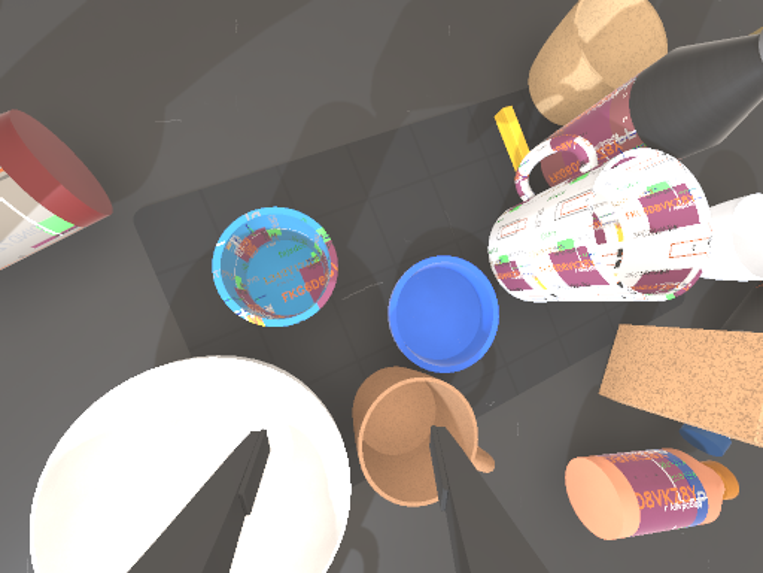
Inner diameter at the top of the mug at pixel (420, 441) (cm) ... 7.2
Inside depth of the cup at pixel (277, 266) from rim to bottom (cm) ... 7.5
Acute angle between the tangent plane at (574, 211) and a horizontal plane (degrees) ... 90
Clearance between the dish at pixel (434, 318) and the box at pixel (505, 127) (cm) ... 10.4
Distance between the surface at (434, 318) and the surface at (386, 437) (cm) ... 9.9
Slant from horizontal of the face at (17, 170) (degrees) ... 20
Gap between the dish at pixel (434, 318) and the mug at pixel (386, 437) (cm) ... 0.4
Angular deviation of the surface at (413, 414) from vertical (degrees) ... 90
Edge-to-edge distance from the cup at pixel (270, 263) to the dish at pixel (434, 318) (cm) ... 4.6
